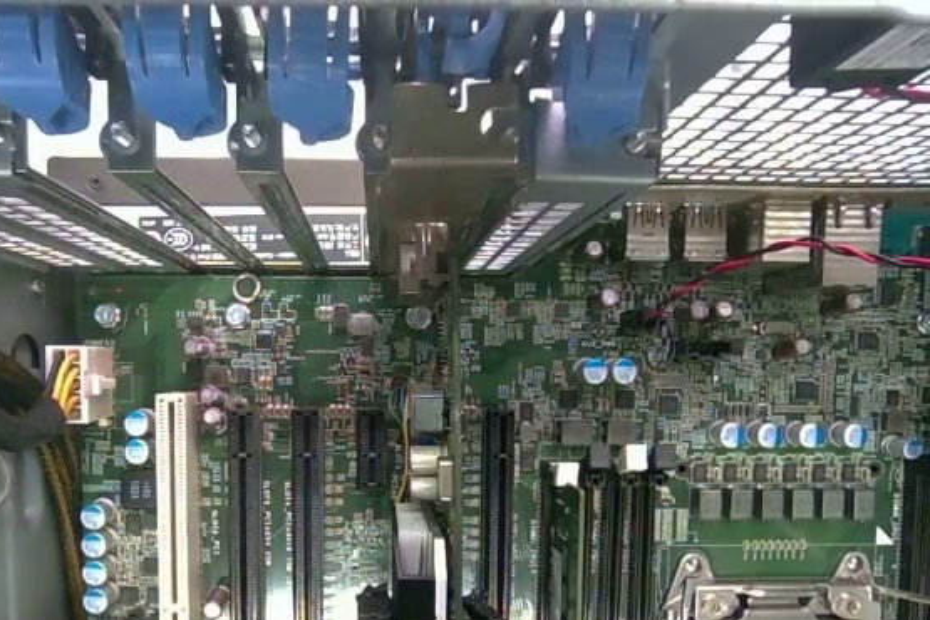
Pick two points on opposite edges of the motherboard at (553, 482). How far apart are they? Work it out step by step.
True span: about 27.5 cm
Endpoints: (84, 444), (911, 512)
Apparent span = sqrt((911 - 84)^2 + (512 - 444)^2) = 830 px
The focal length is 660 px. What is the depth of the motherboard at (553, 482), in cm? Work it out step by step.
Distance from the camera = focal length * true span / apparent span = 660 * 27.5 / 830 = 21.9 cm
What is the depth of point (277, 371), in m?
0.214
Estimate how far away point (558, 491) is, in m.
0.210
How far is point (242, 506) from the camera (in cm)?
21.3
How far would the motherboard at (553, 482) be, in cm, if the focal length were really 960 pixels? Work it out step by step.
Distance from the camera = focal length * true span / apparent span = 960 * 27.5 / 830 = 31.8 cm
